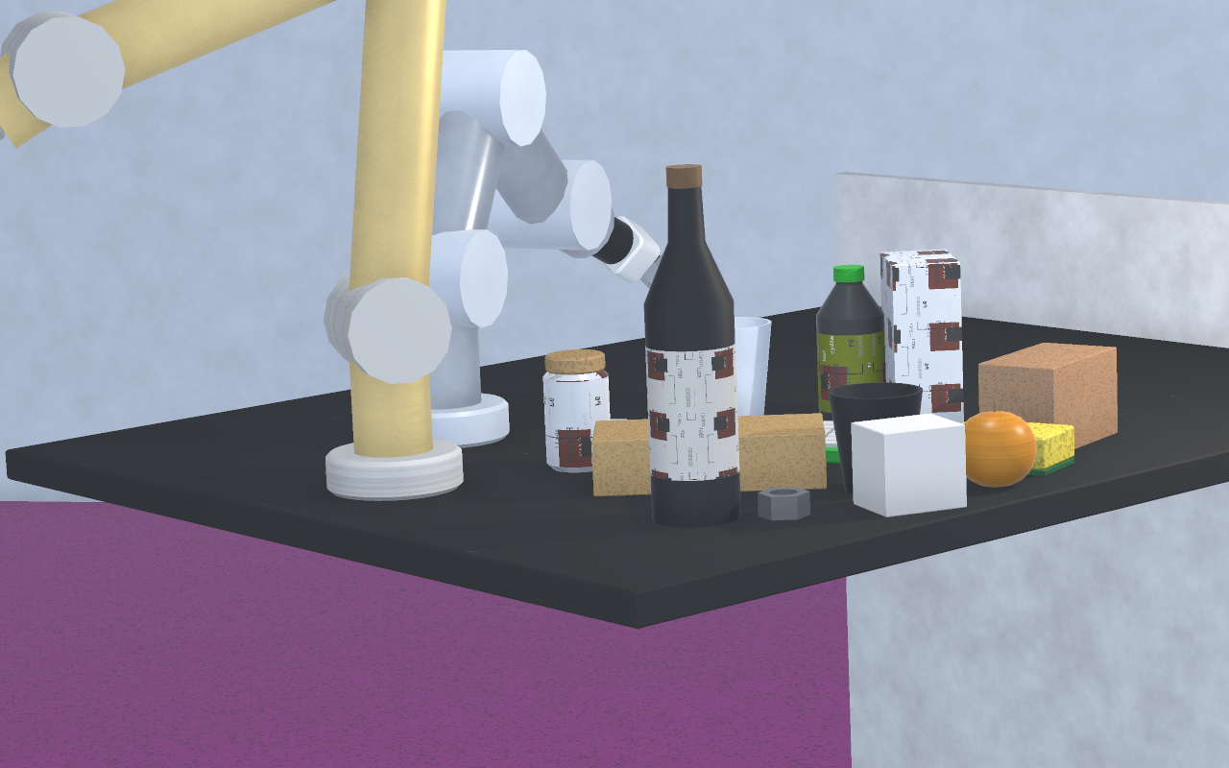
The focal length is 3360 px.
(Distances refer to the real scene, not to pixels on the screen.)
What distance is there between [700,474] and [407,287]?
336 millimetres

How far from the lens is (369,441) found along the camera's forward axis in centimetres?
301.1

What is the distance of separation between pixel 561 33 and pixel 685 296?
2981 mm

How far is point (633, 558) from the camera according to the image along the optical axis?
2723 millimetres

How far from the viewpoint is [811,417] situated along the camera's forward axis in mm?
3036

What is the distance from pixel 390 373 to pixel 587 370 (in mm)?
194

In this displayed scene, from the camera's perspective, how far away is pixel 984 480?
115.09 inches

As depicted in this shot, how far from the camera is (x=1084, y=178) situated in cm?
556.0

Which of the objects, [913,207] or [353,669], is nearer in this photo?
[913,207]

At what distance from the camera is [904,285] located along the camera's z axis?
125.21 inches

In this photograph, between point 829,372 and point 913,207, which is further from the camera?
point 913,207

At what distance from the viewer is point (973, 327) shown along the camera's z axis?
3.823 m

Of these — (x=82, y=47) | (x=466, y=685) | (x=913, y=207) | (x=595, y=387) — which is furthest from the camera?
(x=466, y=685)

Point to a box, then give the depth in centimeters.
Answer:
(925, 327), 318.8 centimeters

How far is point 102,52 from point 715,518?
2.136ft

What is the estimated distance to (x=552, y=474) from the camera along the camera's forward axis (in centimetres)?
307.8

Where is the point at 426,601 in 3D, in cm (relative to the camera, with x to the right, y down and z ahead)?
(-29.1, 33.7, 521.9)

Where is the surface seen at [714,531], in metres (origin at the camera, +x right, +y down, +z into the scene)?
(0.084, 0.123, 2.811)
